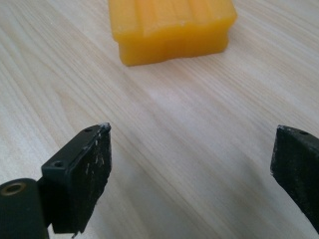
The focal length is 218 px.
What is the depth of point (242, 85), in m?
0.139
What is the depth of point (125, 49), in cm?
12.9
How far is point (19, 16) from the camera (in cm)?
16.7
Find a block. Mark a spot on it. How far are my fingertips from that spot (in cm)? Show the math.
Where the fingertips would meet: pixel (187, 132), depth ≈ 11.2 cm
Block: pixel (173, 29), depth ≈ 12.1 cm
Ahead = object depth - fingertip depth = 12.1 - 11.2 = 0.9 cm
Right of the fingertips ≈ -0.7 cm
Down from the fingertips ≈ -5.7 cm
Distance = √(ahead² + right² + down²) = √(0.9² + (-0.7)² + (-5.7)²) = 5.8 cm
